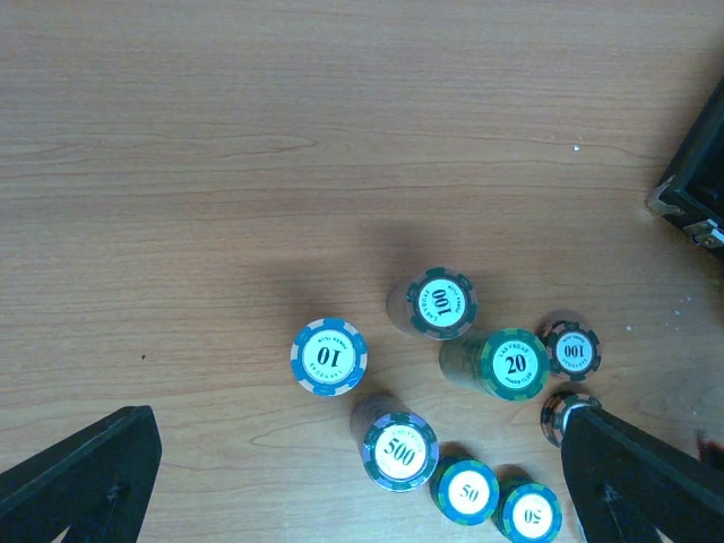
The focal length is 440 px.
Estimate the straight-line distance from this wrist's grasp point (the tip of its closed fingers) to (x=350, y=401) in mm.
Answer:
203

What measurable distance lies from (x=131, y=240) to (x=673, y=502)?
30.6cm

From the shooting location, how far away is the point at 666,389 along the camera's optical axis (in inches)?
12.45

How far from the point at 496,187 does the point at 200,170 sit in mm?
211

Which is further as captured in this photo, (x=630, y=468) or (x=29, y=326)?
(x=29, y=326)

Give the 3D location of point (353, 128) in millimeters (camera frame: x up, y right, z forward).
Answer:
(105, -3, 319)

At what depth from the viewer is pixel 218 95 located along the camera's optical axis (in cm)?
31.3

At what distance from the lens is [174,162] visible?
0.303m

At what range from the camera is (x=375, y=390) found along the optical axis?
295 mm

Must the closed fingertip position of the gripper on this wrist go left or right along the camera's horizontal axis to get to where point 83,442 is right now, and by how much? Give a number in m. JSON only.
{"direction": "left", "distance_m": 0.047}

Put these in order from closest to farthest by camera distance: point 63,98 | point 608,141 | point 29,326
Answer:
point 29,326 < point 63,98 < point 608,141

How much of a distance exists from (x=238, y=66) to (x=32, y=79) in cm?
13.9

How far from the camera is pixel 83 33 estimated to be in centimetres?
30.9

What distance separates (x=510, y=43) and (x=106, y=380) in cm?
37.8

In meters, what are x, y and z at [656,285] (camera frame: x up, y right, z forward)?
(-0.009, 0.223, 0.327)

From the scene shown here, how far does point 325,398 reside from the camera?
291 mm

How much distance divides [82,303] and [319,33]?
0.252 metres

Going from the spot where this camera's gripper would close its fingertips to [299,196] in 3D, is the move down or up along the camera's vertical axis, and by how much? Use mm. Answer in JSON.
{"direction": "up", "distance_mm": 88}

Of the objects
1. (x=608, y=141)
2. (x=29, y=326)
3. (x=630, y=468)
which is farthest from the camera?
(x=608, y=141)

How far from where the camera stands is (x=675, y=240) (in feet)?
1.094

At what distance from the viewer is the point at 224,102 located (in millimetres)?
312

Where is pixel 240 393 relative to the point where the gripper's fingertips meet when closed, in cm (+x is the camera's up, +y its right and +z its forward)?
(-4.3, -7.7, 19.0)

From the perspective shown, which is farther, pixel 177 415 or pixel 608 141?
pixel 608 141

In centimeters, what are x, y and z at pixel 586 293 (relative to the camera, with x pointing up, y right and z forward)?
(-1.4, 16.7, 32.0)

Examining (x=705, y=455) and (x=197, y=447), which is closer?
(x=197, y=447)

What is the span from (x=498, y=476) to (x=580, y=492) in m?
0.232

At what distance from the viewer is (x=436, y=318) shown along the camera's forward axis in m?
0.237
